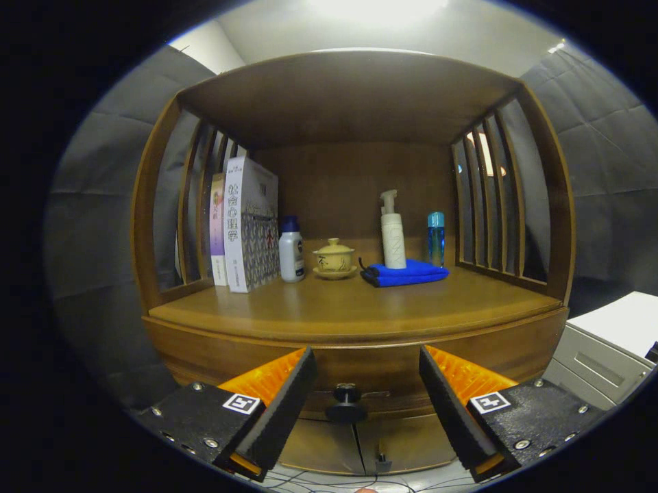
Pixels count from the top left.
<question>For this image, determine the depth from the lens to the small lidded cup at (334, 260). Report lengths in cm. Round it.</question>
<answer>Roughly 43 cm from the viewpoint.</answer>
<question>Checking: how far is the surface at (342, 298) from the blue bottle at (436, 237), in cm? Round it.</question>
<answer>Around 30 cm, point to point.</answer>
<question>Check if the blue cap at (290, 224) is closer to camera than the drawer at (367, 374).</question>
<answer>No.</answer>
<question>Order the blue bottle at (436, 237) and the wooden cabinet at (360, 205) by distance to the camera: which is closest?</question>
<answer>It's the blue bottle.</answer>
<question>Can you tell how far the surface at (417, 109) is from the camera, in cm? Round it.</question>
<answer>Its depth is about 36 cm.</answer>
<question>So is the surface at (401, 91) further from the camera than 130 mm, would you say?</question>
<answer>Yes.</answer>
